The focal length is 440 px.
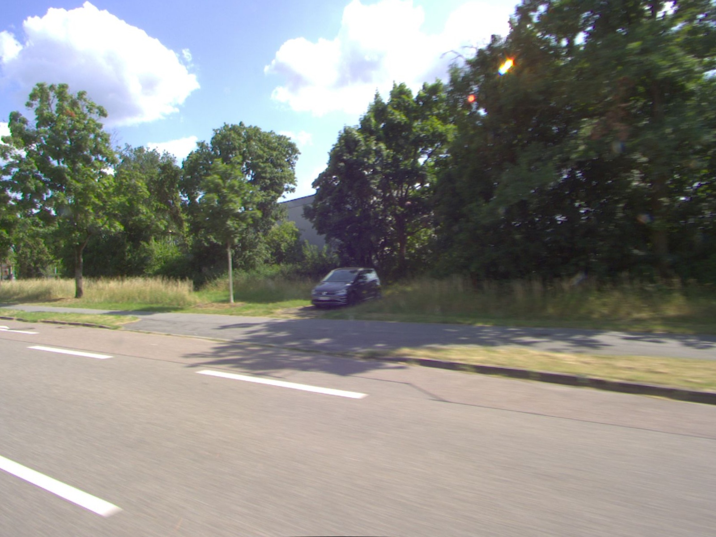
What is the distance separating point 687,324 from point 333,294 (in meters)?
10.9

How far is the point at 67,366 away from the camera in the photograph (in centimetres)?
763

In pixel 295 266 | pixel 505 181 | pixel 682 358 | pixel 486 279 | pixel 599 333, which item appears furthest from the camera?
pixel 295 266

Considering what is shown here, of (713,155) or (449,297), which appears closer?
(449,297)

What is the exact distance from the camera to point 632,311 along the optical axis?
1257 cm

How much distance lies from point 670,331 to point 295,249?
114 ft

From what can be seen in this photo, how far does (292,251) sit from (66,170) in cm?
2012

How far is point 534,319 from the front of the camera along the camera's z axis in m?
13.1

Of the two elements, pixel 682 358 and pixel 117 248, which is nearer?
pixel 682 358

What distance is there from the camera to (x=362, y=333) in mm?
11374

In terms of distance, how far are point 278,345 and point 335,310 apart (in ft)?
19.8

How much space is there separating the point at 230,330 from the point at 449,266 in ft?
36.1

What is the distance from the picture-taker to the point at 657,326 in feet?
36.7

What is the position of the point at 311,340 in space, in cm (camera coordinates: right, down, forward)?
(-117, 172, 1081)

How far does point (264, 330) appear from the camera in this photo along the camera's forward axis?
12.7 m

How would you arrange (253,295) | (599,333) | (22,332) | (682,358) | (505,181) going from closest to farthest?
(682,358), (599,333), (22,332), (505,181), (253,295)

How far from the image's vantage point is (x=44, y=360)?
809 cm

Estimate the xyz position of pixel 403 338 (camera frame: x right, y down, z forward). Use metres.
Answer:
(1.06, 1.60, 10.37)

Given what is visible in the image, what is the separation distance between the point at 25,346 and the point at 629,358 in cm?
1267

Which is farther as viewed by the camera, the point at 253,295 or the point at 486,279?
the point at 253,295

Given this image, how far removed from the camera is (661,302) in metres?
12.5

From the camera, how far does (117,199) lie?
28.8m

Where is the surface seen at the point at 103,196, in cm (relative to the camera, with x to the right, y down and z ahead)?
(-1637, -444, 2751)
